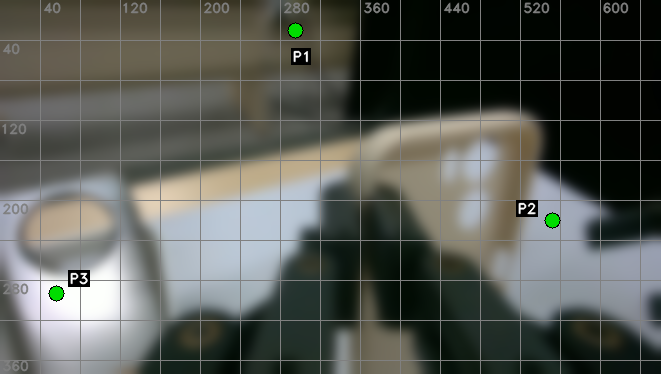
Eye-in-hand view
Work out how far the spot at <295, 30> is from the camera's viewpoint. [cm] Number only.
160.5
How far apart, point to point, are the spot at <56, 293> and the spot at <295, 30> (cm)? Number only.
161.3
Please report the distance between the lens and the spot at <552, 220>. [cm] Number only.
44.8
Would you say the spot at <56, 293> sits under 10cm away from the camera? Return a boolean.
false
